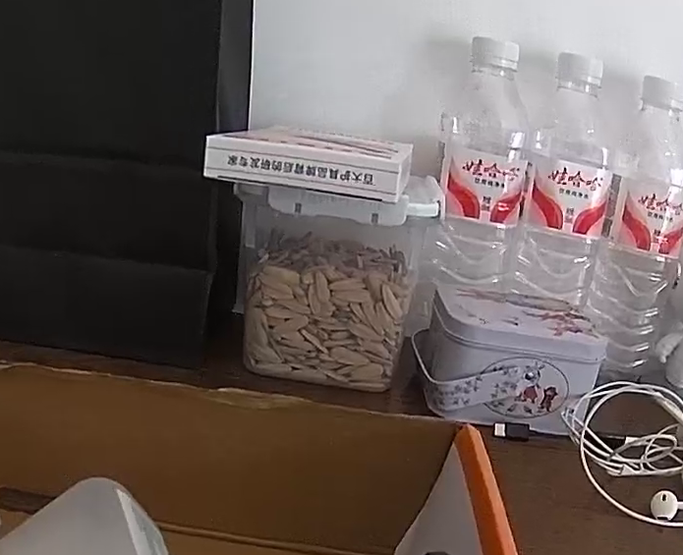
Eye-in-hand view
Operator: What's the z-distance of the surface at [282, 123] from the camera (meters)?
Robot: Close to 0.522 m.
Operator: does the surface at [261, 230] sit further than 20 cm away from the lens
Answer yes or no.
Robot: Yes
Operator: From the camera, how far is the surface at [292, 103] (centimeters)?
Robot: The camera is 51.8 cm from the surface at [292, 103].
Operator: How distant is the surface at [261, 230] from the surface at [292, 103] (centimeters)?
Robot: My estimate is 14.0 cm.
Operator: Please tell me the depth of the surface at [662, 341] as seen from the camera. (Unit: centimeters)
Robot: It's roughly 52.0 cm from the lens.
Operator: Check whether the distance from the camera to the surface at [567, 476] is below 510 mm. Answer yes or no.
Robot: Yes
